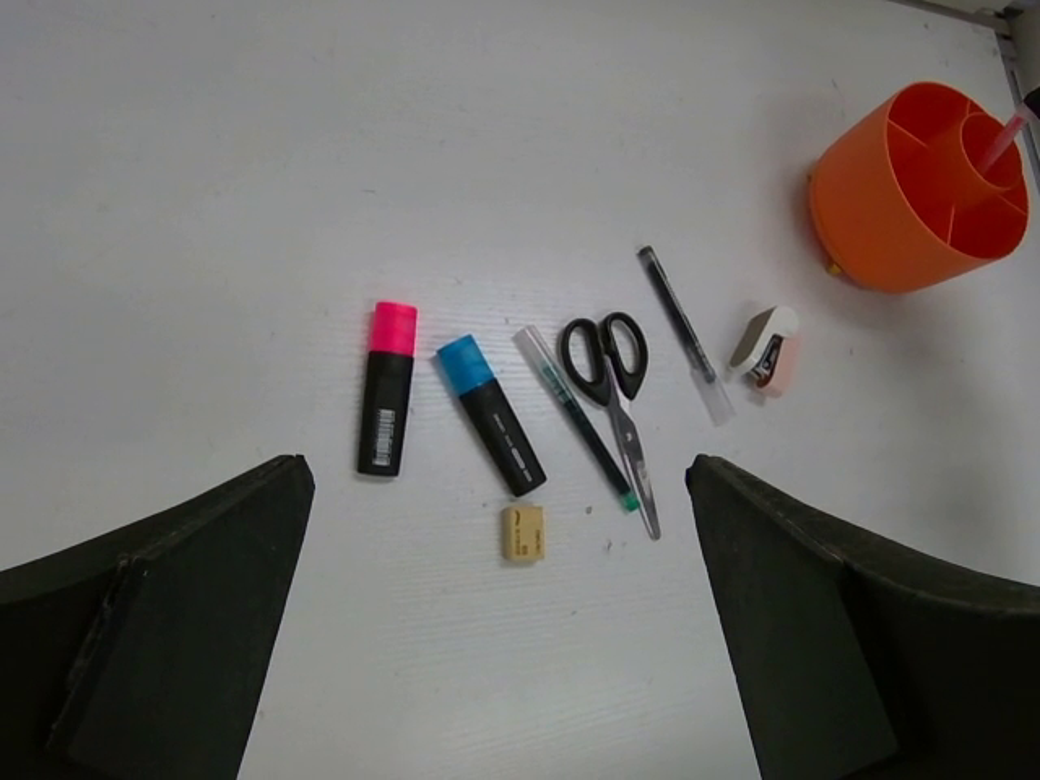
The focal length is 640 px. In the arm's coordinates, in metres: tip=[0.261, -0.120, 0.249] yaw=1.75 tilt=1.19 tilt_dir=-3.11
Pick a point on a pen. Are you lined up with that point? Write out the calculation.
Pen: at (528, 340)
Spot straight below the gripper: (380, 533)
Error right in the picture ≈ 0.090 m
Error up in the picture ≈ 0.127 m
Picture right, in the arm's axes = (cos(yaw), sin(yaw)) = (cos(1.75), sin(1.75)) = (-0.178, 0.984)
Picture up, in the arm's axes = (-sin(yaw), cos(yaw)) = (-0.984, -0.178)
Move = error right * picture right + error up * picture up = 0.090 * (-0.178, 0.984) + 0.127 * (-0.984, -0.178) = (-0.141, 0.066) m
New position = tip + move = (0.261, -0.120) + (-0.141, 0.066) = (0.120, -0.054) m
Length of the move = sqrt((-0.141)^2 + 0.066^2) = 0.156 m
Lined up (within 0.02 m)? 0.156 >= 0.02, so no
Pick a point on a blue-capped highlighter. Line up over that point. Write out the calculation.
Blue-capped highlighter: at (472, 377)
Spot straight below the gripper: (380, 533)
Error right in the picture ≈ 0.048 m
Error up in the picture ≈ 0.092 m
Picture right, in the arm's axes = (cos(yaw), sin(yaw)) = (cos(1.75), sin(1.75)) = (-0.178, 0.984)
Picture up, in the arm's axes = (-sin(yaw), cos(yaw)) = (-0.984, -0.178)
Move = error right * picture right + error up * picture up = 0.048 * (-0.178, 0.984) + 0.092 * (-0.984, -0.178) = (-0.099, 0.031) m
New position = tip + move = (0.261, -0.120) + (-0.099, 0.031) = (0.162, -0.089) m
Length of the move = sqrt((-0.099)^2 + 0.031^2) = 0.104 m
Lined up before moving (within 0.02 m)? 0.104 >= 0.02, so no
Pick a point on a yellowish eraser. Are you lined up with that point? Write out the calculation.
Yellowish eraser: at (522, 520)
Spot straight below the gripper: (380, 533)
Error right in the picture ≈ 0.083 m
Error up in the picture ≈ 0.007 m
Picture right, in the arm's axes = (cos(yaw), sin(yaw)) = (cos(1.75), sin(1.75)) = (-0.178, 0.984)
Picture up, in the arm's axes = (-sin(yaw), cos(yaw)) = (-0.984, -0.178)
Move = error right * picture right + error up * picture up = 0.083 * (-0.178, 0.984) + 0.007 * (-0.984, -0.178) = (-0.022, 0.080) m
New position = tip + move = (0.261, -0.120) + (-0.022, 0.080) = (0.239, -0.040) m
Length of the move = sqrt((-0.022)^2 + 0.080^2) = 0.083 m
Lined up (within 0.02 m)? 0.083 >= 0.02, so no
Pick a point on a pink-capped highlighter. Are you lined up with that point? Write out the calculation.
Pink-capped highlighter: at (392, 348)
Spot straight below the gripper: (380, 533)
Error right in the picture ≈ -0.001 m
Error up in the picture ≈ 0.106 m
Picture right, in the arm's axes = (cos(yaw), sin(yaw)) = (cos(1.75), sin(1.75)) = (-0.178, 0.984)
Picture up, in the arm's axes = (-sin(yaw), cos(yaw)) = (-0.984, -0.178)
Move = error right * picture right + error up * picture up = -0.001 * (-0.178, 0.984) + 0.106 * (-0.984, -0.178) = (-0.104, -0.020) m
New position = tip + move = (0.261, -0.120) + (-0.104, -0.020) = (0.157, -0.140) m
Length of the move = sqrt((-0.104)^2 + (-0.020)^2) = 0.106 m
Lined up (within 0.02 m)? 0.106 >= 0.02, so no
